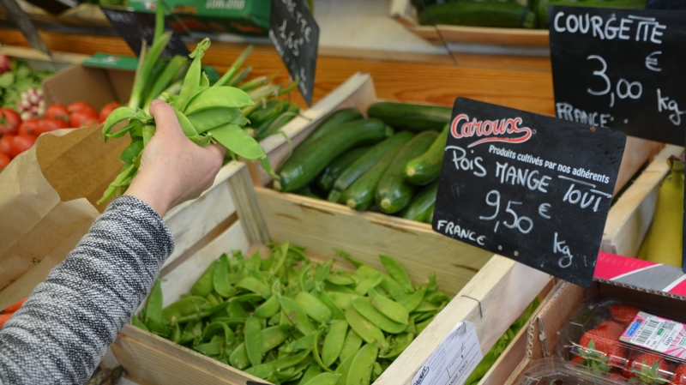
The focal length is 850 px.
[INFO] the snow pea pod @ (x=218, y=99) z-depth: 77.1 centimeters
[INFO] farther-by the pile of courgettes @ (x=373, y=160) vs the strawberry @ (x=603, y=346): 28.5 centimeters
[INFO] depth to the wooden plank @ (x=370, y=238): 93.3 centimeters
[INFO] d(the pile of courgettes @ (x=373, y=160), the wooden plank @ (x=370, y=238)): 11.2 centimeters
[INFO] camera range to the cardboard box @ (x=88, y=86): 135.9 centimeters
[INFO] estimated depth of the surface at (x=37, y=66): 145.7 centimeters
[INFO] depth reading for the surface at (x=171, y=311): 90.8 centimeters
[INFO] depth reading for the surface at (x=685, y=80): 79.9 centimeters
